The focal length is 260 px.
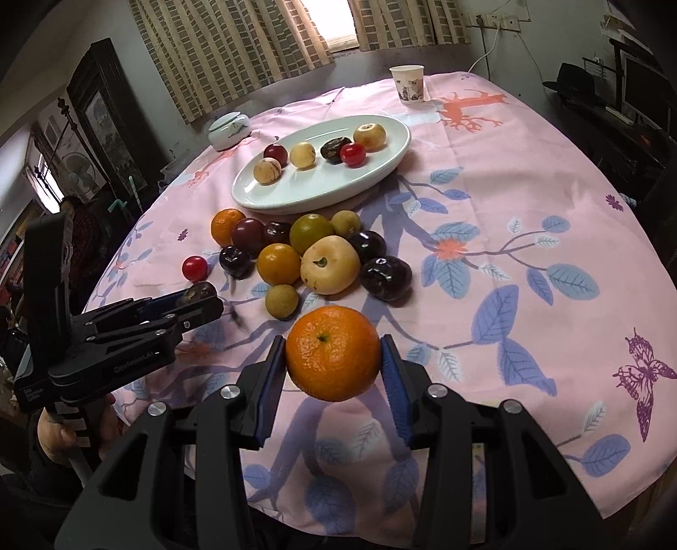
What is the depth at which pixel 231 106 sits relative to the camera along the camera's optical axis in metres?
1.150

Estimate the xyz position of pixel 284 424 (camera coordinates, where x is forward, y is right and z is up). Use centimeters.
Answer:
(12.5, -2.8, -8.1)

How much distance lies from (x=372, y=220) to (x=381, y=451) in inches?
7.88

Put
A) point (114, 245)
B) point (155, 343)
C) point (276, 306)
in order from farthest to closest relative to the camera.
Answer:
1. point (114, 245)
2. point (276, 306)
3. point (155, 343)

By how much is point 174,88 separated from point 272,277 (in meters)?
1.573

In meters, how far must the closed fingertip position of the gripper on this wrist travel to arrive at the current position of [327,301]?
0.075

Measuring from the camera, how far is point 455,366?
137 mm

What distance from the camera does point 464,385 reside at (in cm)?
12.7

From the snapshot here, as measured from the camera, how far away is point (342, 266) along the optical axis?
0.186m

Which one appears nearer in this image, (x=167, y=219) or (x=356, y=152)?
(x=356, y=152)

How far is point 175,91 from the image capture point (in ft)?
3.239

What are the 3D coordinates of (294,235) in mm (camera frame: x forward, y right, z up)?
(221, -35, 35)

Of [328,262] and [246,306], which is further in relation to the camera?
[246,306]

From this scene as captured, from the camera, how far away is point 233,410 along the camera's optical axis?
0.068m

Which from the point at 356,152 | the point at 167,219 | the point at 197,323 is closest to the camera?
the point at 197,323

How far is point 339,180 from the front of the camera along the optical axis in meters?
0.303

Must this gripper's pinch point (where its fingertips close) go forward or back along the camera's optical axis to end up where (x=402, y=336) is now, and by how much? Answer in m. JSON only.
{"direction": "forward", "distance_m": 0.036}

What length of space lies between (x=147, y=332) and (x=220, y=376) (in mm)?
62

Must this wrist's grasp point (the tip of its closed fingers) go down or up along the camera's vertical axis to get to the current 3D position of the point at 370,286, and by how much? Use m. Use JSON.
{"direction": "up", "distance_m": 0.030}

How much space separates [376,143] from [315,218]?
0.177m

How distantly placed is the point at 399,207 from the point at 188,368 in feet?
0.793

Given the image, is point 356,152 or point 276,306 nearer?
point 276,306

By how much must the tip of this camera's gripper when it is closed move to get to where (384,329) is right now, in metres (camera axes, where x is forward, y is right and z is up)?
(0.044, 0.033, 0.000)

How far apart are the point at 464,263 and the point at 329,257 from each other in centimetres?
10.2

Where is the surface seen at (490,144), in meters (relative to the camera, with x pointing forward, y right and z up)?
(0.262, 0.201, 0.172)

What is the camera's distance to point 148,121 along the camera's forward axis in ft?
3.930

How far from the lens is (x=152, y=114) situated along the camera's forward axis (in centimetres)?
117.4
